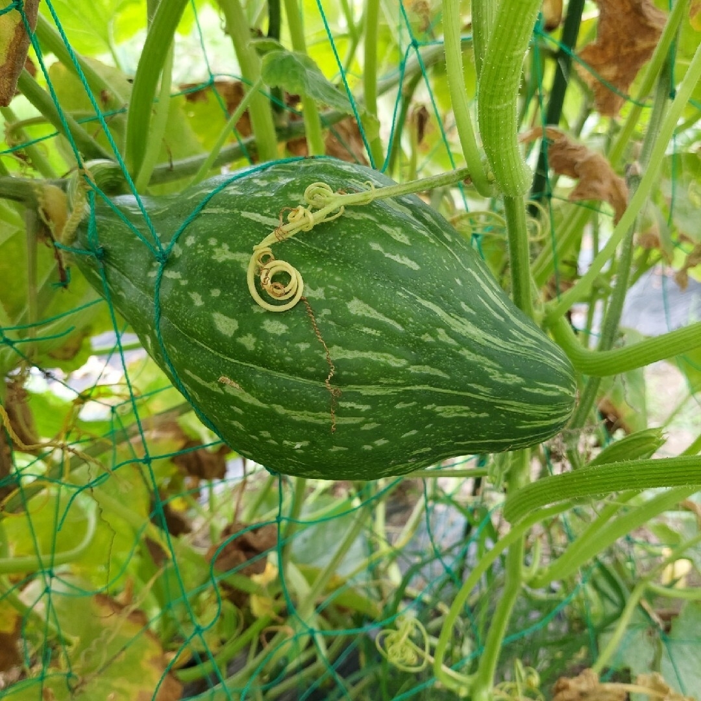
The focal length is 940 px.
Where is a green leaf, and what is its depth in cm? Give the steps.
Location: (301, 78)
Edges: (263, 58), (352, 108)
Span in the image = √((352 - 263)² + (108 - 58)²) = 102 px
True span ≈ 5.2 cm
Distance from the camera = focal length × true span / span in the image = 940 × 5.2 / 102 = 47.9 cm
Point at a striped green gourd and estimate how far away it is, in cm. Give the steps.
Location: (347, 323)
Edges: (77, 232), (568, 414)
Span in the image = √((568 - 77)² + (414 - 232)²) = 524 px
True span ≈ 23.4 cm
Distance from the camera = focal length × true span / span in the image = 940 × 23.4 / 524 = 42.0 cm
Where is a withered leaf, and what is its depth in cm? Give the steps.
Location: (583, 169)
Edges: (533, 128), (626, 205)
Span in the image = √((626 - 533)² + (205 - 128)²) = 121 px
True span ≈ 7.0 cm
Distance from the camera = focal length × true span / span in the image = 940 × 7.0 / 121 = 54.4 cm
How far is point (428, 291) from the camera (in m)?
0.414
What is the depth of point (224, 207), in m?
0.434
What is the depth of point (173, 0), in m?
0.453
